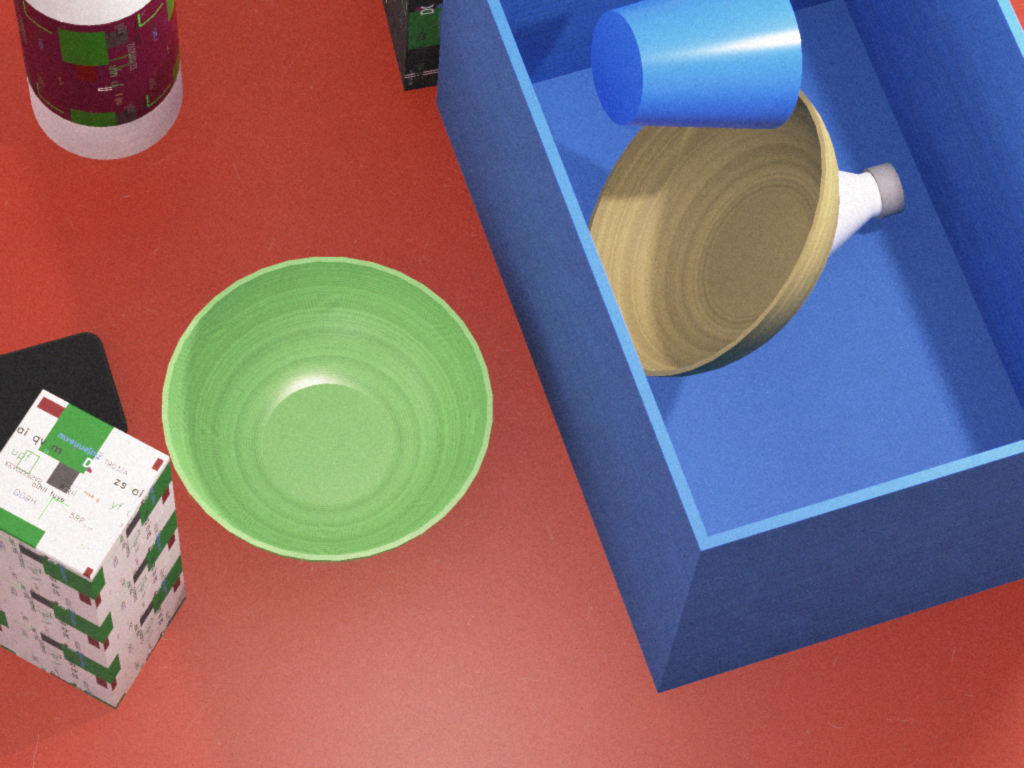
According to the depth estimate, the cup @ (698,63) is 165 centimeters from the camera.
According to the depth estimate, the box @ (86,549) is 155 centimeters from the camera.
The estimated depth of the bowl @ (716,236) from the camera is 178 centimeters.
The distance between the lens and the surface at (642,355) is 174 centimeters.
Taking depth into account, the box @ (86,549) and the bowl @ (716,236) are 42 centimeters apart.
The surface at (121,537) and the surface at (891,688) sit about 45 centimeters from each other.
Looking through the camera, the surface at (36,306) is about 183 centimeters away.
